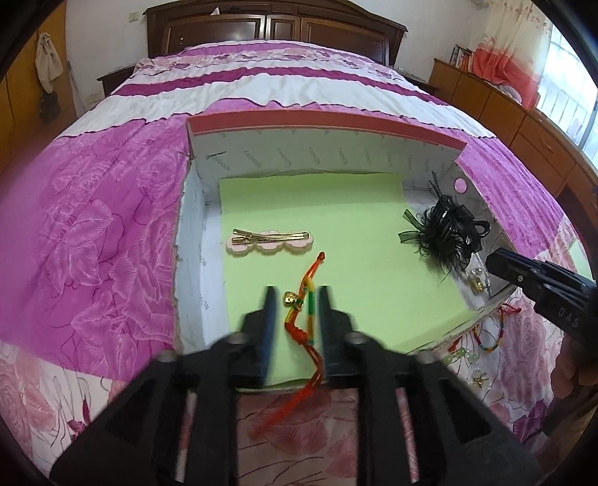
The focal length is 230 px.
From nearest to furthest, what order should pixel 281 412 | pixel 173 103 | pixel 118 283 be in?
pixel 281 412
pixel 118 283
pixel 173 103

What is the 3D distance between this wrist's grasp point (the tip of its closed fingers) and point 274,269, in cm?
4.0

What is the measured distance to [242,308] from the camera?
14.6 centimetres

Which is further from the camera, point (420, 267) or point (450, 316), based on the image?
point (420, 267)

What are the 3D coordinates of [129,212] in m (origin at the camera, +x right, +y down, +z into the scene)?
(-0.157, -0.026, 0.176)

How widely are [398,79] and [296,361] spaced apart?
1434mm

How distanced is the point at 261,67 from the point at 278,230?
2.505 ft

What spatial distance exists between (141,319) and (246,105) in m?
0.35

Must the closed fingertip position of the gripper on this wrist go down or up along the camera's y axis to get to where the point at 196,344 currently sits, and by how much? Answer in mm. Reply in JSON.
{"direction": "down", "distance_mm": 24}

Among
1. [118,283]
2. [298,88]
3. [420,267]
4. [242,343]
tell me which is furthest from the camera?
[298,88]

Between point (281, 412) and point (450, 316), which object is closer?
point (281, 412)

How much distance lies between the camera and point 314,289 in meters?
0.16

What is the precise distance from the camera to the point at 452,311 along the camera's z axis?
0.519 feet

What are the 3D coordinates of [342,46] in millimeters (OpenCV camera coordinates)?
(353, -1440, 1241)

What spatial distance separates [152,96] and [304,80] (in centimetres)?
42.8

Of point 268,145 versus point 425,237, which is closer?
point 268,145

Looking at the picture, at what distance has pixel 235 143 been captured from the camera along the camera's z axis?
0.521 feet

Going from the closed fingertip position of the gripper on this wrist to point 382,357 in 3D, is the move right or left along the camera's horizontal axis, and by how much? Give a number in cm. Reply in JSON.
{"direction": "right", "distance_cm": 3.0}

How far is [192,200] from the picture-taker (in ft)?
0.51

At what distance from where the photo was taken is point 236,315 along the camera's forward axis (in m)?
0.14

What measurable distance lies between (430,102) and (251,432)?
3.550ft

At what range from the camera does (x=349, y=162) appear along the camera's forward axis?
0.20 metres

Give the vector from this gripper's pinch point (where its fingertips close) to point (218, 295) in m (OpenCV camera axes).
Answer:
(-0.053, 0.004, 0.020)

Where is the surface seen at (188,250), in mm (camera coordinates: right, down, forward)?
(-67, 7, 135)

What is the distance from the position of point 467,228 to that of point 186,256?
230mm

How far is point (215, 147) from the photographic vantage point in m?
0.16

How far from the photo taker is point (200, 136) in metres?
0.14
